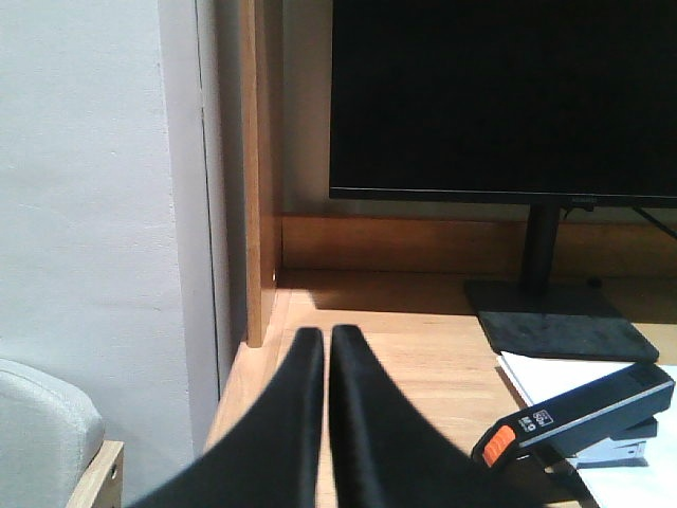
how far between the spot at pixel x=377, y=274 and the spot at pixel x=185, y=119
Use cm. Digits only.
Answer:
34.1
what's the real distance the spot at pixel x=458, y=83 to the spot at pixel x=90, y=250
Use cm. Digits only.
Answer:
40.0
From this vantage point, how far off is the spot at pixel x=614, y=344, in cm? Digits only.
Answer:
55.1
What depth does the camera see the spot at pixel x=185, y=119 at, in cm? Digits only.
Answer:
52.1
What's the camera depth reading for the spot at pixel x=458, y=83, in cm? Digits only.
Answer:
52.3
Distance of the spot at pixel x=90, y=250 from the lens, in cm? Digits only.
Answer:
51.7
